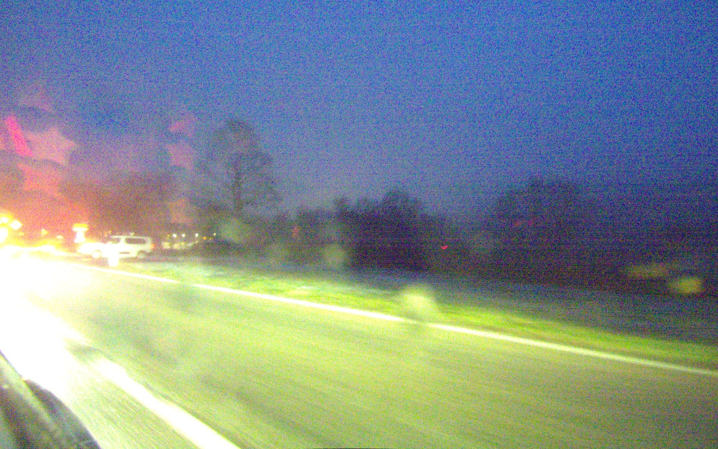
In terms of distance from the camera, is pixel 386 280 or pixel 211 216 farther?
pixel 211 216

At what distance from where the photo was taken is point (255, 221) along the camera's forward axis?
48072 mm

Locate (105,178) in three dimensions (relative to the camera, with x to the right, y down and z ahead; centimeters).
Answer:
(-2673, -465, 4019)

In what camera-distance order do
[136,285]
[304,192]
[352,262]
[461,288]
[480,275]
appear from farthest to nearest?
[352,262]
[480,275]
[461,288]
[136,285]
[304,192]

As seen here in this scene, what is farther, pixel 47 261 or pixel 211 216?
pixel 211 216

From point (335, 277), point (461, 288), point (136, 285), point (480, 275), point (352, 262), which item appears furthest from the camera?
point (352, 262)

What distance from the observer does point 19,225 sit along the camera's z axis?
34.8 meters

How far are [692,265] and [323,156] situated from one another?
16900mm

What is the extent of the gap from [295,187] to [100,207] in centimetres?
5021

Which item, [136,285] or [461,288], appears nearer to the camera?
[136,285]

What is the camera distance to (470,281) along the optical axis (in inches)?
660

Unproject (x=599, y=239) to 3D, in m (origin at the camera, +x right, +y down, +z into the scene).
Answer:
(10.46, 0.68, 15.86)

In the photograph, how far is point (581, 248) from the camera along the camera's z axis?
15822 mm

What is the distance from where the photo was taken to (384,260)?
84.2 feet

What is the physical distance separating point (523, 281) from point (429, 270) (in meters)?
5.85

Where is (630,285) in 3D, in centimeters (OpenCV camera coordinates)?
(1046, 228, 1411)

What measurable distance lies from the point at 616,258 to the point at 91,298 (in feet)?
57.4

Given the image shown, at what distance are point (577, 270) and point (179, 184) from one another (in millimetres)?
39063

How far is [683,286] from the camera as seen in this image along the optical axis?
509 inches

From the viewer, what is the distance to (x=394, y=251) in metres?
26.5

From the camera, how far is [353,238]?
117ft

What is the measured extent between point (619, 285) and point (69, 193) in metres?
56.9

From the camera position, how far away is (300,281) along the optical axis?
41.7ft
